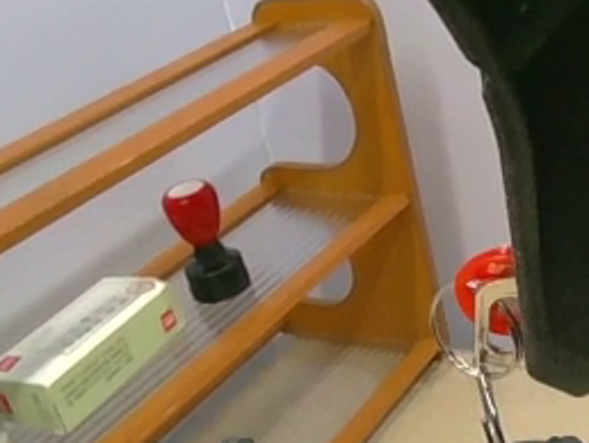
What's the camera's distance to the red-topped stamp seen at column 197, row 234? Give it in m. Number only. 0.604
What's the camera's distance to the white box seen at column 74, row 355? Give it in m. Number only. 0.523
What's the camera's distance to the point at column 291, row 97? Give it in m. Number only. 0.765
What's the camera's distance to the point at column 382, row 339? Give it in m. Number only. 0.776
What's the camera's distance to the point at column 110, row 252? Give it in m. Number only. 0.686
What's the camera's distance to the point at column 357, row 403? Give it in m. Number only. 0.721
